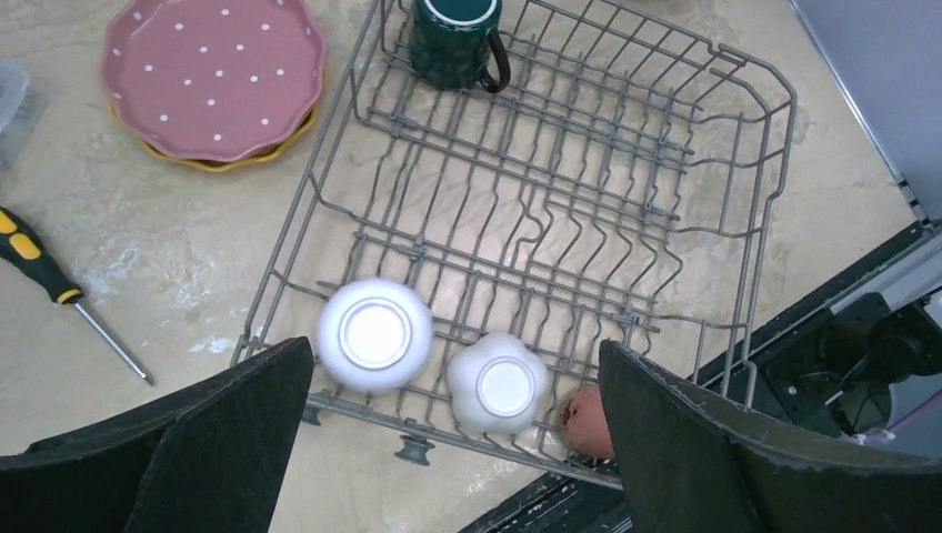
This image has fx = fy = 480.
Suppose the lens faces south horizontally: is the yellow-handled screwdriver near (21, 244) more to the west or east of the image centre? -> East
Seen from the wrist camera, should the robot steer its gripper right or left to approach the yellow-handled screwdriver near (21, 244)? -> Left
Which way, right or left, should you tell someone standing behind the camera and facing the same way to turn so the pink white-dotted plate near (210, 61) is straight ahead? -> Left
